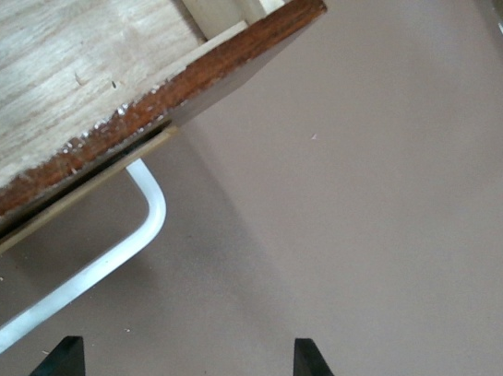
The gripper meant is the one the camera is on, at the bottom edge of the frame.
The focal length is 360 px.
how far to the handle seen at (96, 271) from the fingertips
I estimate 5.9cm.
